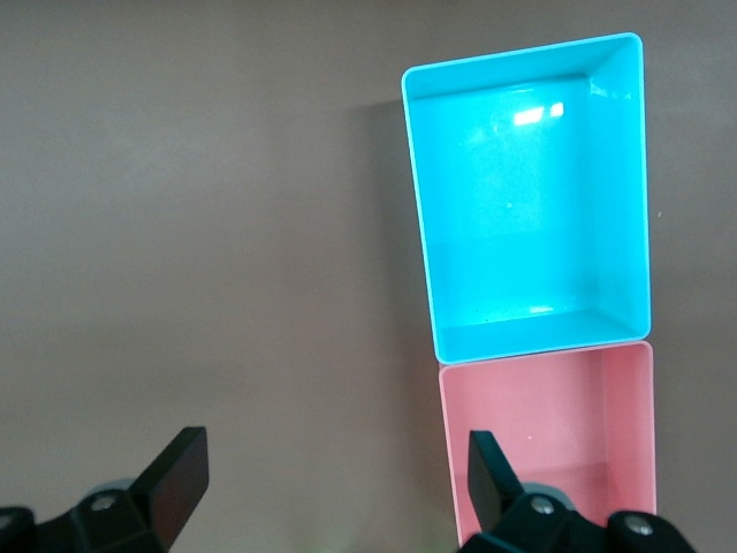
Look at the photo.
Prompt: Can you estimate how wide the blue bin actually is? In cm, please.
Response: 25 cm

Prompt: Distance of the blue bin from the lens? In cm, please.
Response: 54 cm

